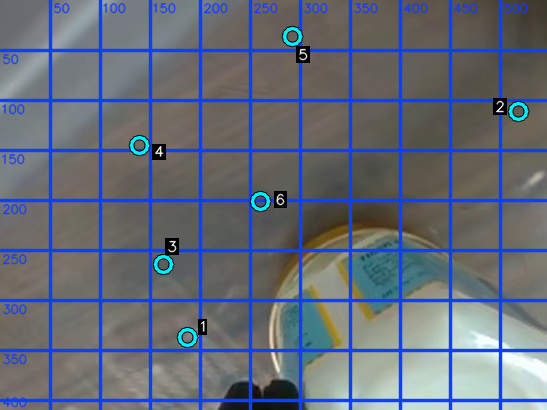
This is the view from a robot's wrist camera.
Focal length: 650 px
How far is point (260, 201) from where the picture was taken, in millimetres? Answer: around 135mm
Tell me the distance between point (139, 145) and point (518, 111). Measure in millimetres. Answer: around 79mm
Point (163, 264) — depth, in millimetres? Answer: around 137mm
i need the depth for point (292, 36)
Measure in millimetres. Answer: around 128mm
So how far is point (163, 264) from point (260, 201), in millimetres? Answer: around 25mm
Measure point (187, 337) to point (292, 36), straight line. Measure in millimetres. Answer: around 68mm
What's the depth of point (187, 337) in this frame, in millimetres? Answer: around 141mm
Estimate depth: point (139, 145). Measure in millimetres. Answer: around 131mm
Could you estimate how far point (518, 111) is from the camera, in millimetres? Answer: around 134mm
